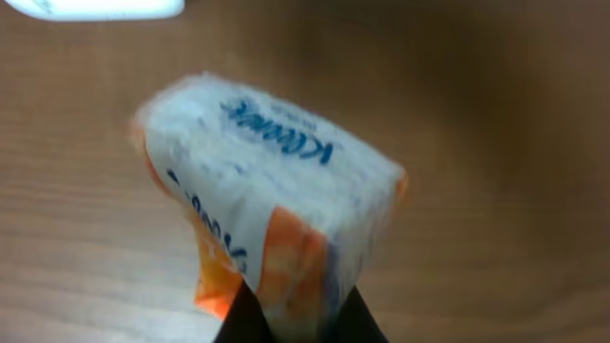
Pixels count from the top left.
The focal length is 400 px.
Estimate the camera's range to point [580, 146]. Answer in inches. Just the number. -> 9.9
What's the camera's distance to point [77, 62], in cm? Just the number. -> 21.0
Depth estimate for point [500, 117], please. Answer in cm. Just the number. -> 24.4
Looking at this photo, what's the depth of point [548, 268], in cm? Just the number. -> 25.6
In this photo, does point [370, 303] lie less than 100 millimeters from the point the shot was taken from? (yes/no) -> No
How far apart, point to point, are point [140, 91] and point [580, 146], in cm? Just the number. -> 26.9
